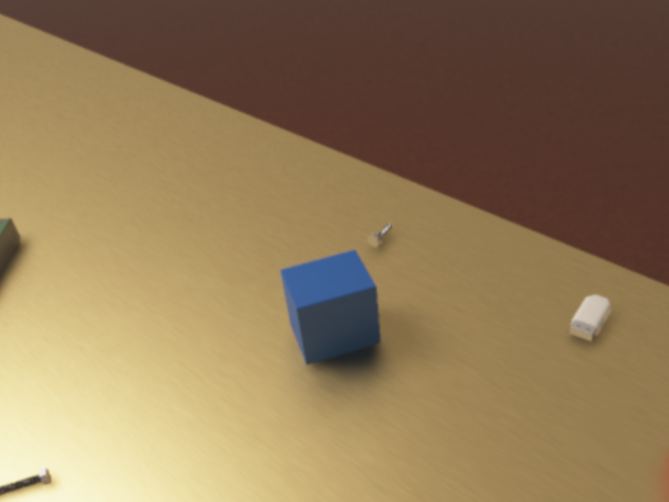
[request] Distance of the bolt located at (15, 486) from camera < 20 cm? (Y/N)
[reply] N.
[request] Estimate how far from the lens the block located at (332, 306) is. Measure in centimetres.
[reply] 47.3 cm.
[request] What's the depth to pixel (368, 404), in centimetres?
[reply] 46.5 cm.
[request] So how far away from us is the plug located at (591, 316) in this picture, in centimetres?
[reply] 49.3 cm.
